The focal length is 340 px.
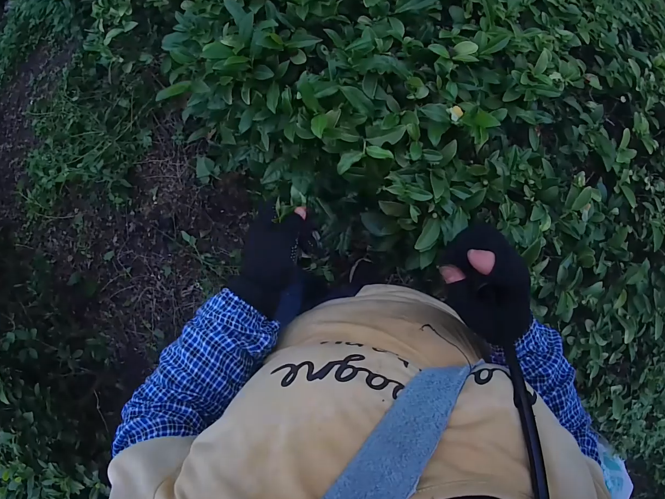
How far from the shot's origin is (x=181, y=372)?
30.0 centimetres

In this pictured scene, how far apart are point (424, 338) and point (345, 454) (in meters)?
0.154

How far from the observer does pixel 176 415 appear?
26.0 cm

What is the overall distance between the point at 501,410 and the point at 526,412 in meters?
0.023

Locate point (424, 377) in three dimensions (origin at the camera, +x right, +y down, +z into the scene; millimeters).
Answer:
(71, 93, 230)

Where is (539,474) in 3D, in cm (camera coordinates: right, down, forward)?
(13.8, 13.3, 14.6)

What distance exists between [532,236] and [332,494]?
376mm

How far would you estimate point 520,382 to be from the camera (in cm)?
19.9

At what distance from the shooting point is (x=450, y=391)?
20.6cm

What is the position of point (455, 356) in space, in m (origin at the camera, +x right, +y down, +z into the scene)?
(0.115, 0.094, 0.283)

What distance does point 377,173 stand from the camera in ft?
1.394

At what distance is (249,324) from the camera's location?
332mm

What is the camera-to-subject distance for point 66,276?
1.189 meters

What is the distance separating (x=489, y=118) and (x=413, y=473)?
358 mm

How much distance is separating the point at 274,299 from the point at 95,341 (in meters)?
0.905

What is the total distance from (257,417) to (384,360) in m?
0.103

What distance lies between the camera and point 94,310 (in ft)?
3.985

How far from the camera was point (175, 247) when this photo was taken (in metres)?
1.202
